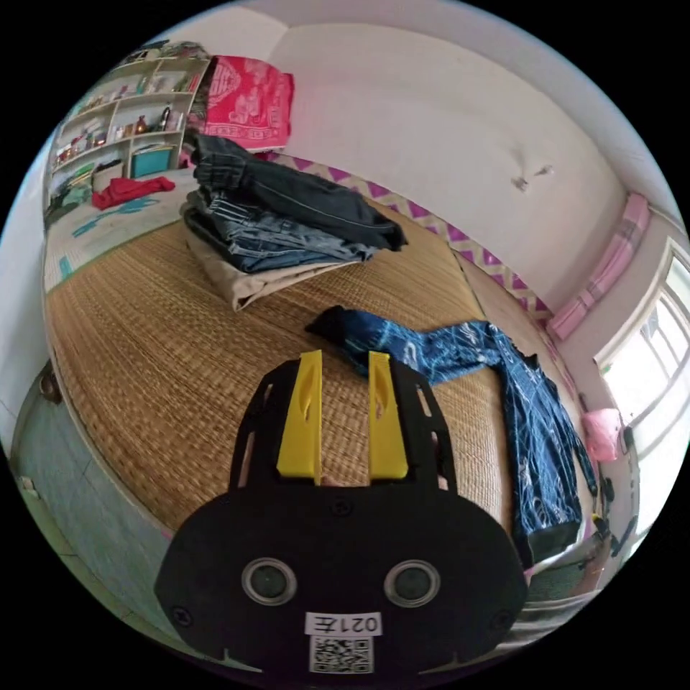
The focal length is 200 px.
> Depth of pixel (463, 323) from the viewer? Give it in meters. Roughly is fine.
Around 0.52 meters.
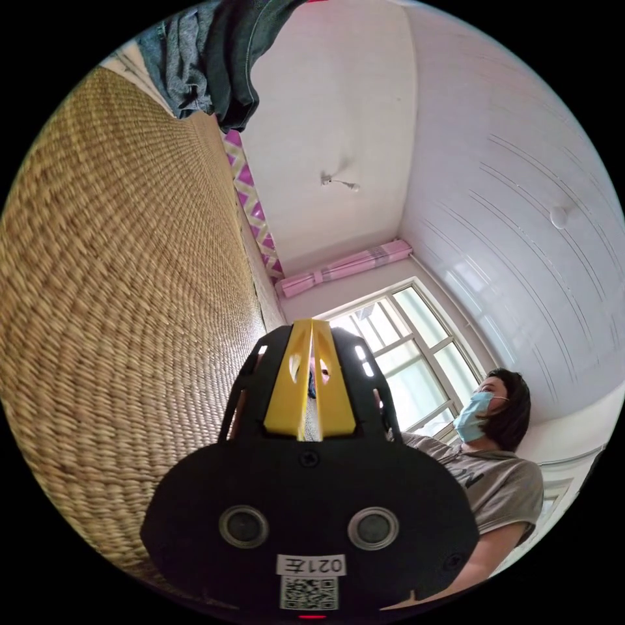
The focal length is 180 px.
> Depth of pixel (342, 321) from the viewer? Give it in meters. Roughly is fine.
Around 2.52 meters.
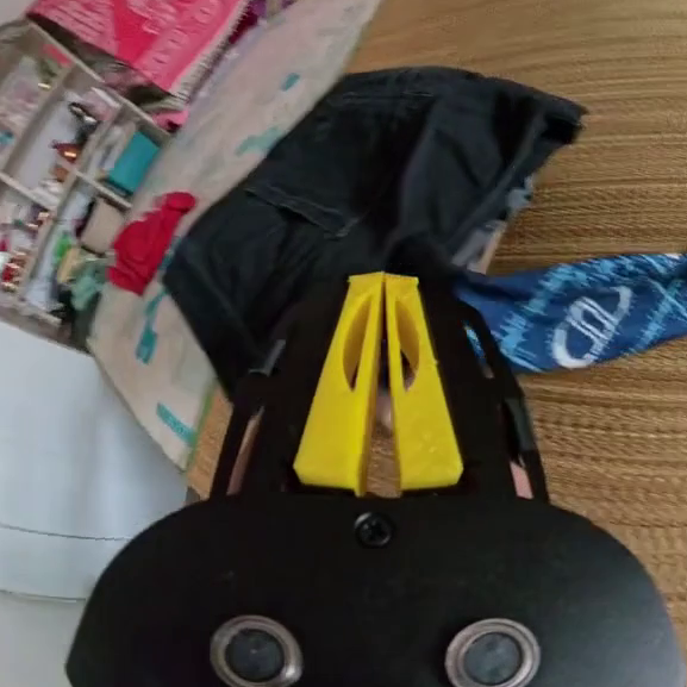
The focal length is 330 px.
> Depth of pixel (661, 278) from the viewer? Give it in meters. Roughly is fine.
Around 0.17 meters.
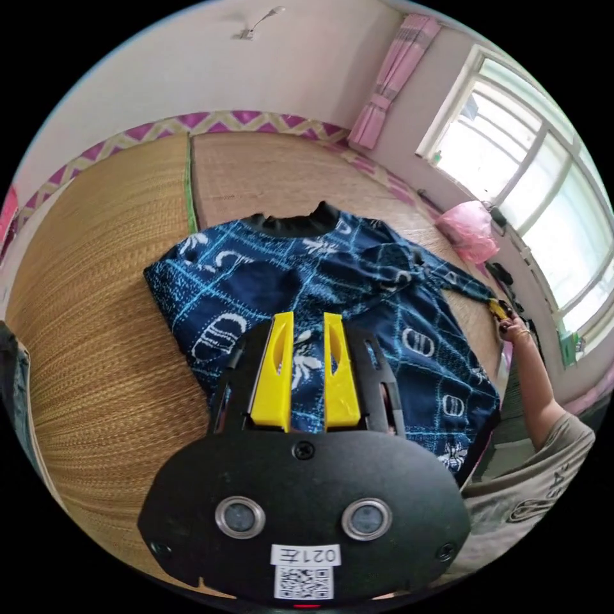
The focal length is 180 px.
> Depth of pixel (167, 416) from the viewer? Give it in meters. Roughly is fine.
Around 0.15 meters.
